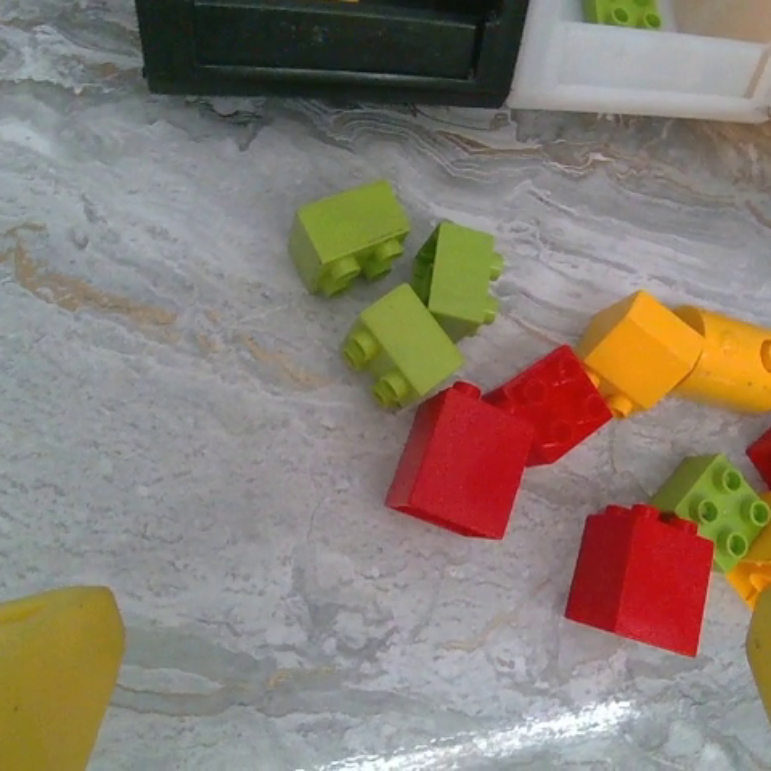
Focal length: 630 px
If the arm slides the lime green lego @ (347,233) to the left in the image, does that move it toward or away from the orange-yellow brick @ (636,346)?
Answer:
away from
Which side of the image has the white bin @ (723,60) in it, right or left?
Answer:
right
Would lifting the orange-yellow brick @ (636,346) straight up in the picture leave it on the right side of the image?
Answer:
yes
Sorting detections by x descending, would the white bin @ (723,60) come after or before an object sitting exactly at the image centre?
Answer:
before
